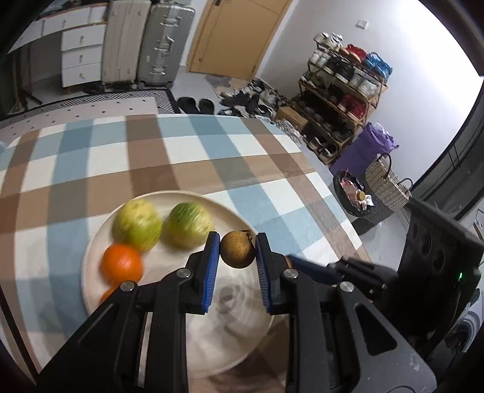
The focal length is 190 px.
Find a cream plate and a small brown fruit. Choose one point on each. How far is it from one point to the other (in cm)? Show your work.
Cream plate: at (90, 257), depth ≈ 13.8 cm
Small brown fruit: at (237, 248), depth ≈ 12.2 cm
Offset across the image ≈ 15.5 cm
Depth offset = 13.8 - 12.2 = 1.6 cm
Distance = √(offset across the image² + depth offset²) = √(15.5² + 1.6²) = 15.6 cm
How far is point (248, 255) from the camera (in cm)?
12.1
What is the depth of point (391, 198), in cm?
84.7
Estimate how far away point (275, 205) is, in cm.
31.6
